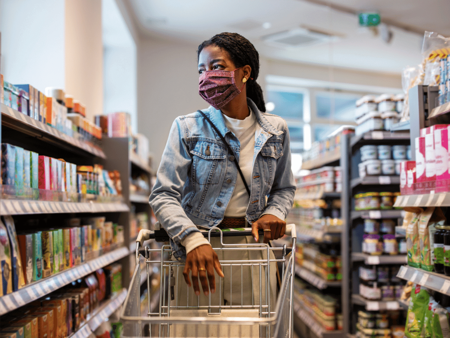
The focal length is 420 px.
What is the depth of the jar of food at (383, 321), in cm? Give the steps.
Opposite edges: (382, 313), (382, 328)
Real size ≈ 13.3 cm
Size in the image = 328 - 313 = 15 px
Distance from the camera = focal length × real size / size in the image = 420 × 13.3 / 15 = 372.4 cm
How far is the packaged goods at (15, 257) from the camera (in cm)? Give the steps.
Opposite edges: (8, 215), (19, 288)
Real size ≈ 32.3 cm
Size in the image = √((19 - 8)² + (288 - 215)²) = 74 px
Distance from the camera = focal length × real size / size in the image = 420 × 32.3 / 74 = 183.3 cm
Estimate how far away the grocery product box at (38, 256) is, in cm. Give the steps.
Opposite edges: (37, 231), (37, 280)
Real size ≈ 23.8 cm
Size in the image = 280 - 231 = 49 px
Distance from the camera = focal length × real size / size in the image = 420 × 23.8 / 49 = 204.0 cm
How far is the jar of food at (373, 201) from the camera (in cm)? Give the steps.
Opposite edges: (372, 191), (372, 209)
Real size ≈ 15.5 cm
Size in the image = 209 - 191 = 18 px
Distance from the camera = focal length × real size / size in the image = 420 × 15.5 / 18 = 361.7 cm
